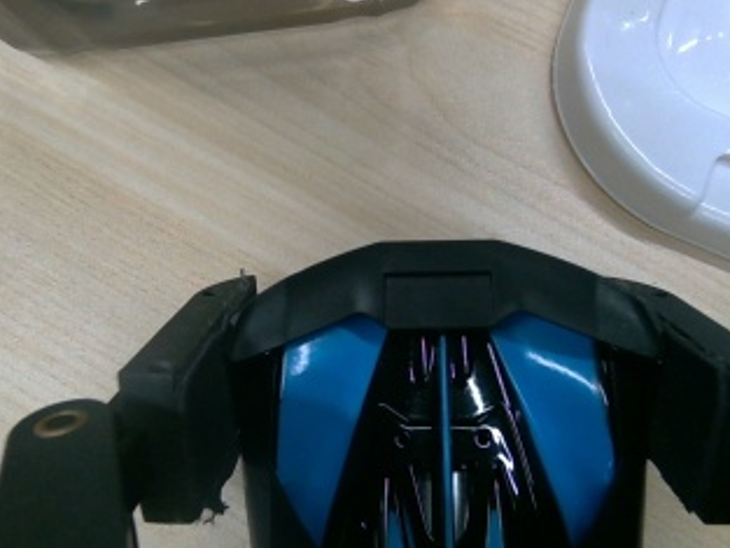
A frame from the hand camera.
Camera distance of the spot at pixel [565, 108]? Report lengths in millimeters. Somewhere near 118 mm.
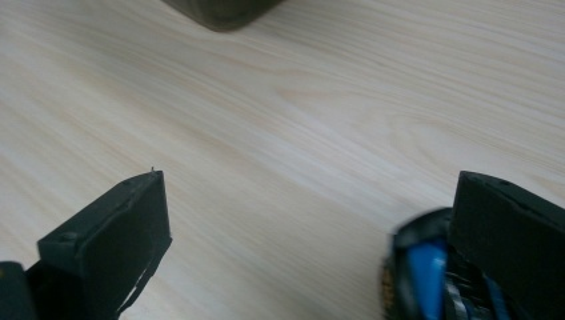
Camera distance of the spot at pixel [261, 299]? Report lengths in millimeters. Somewhere near 139 mm.
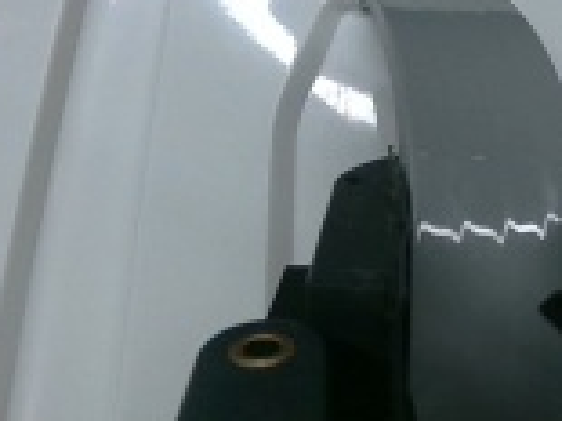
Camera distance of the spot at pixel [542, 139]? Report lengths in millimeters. Somewhere near 96 mm.
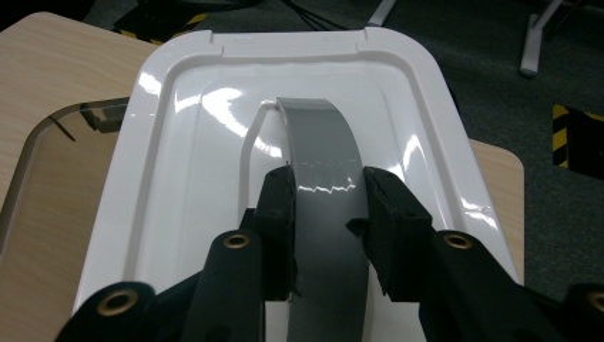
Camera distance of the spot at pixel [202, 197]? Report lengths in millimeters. Somewhere near 154 mm.
